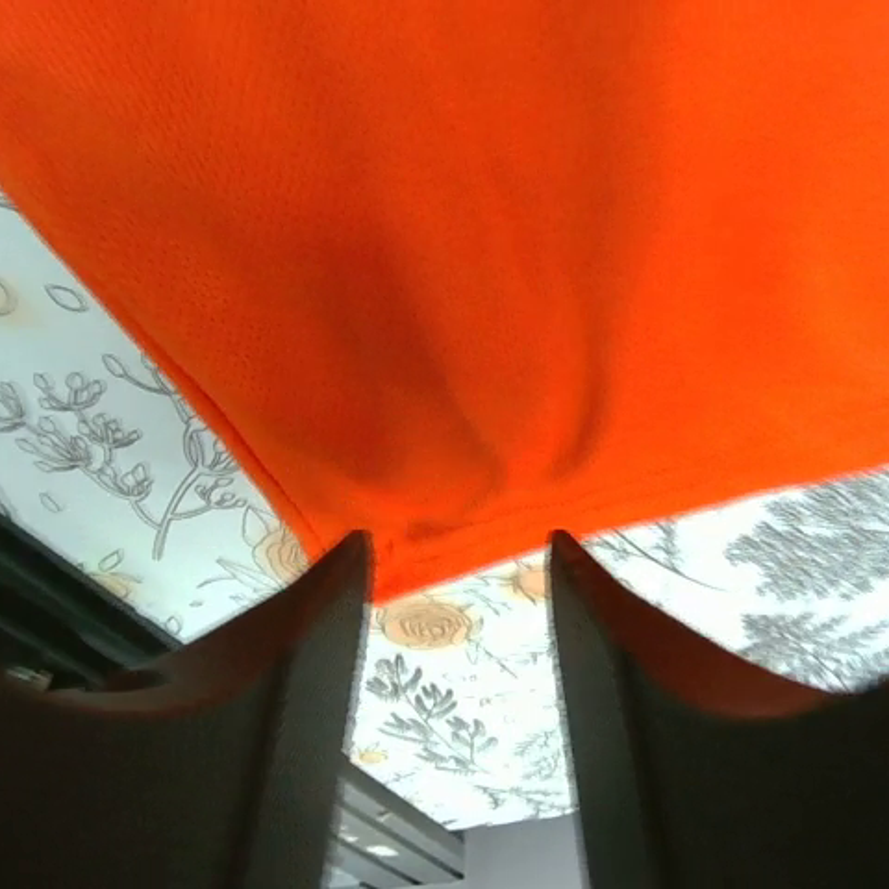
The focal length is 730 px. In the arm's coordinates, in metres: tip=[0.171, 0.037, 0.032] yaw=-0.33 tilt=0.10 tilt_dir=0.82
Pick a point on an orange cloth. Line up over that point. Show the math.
Orange cloth: pixel (497, 273)
Where the gripper would land: (454, 482)
Error right in the image ≈ 0.008 m
Error up in the image ≈ 0.053 m
Image right, in the arm's axes = (cos(yaw), sin(yaw)) = (cos(-0.33), sin(-0.33)) = (0.946, -0.324)
Image up, in the arm's axes = (-sin(yaw), cos(yaw)) = (0.324, 0.946)
Move = error right × image right + error up × image up = 0.008 × (0.946, -0.324) + 0.053 × (0.324, 0.946) = (0.025, 0.048) m
Goal = tip + move = (0.171, 0.037) + (0.025, 0.048) = (0.196, 0.085) m
Length of the move = √(0.025² + 0.048²) = 0.054 m
Lined up already (within 0.02 m)? 0.054 ≥ 0.02, so no
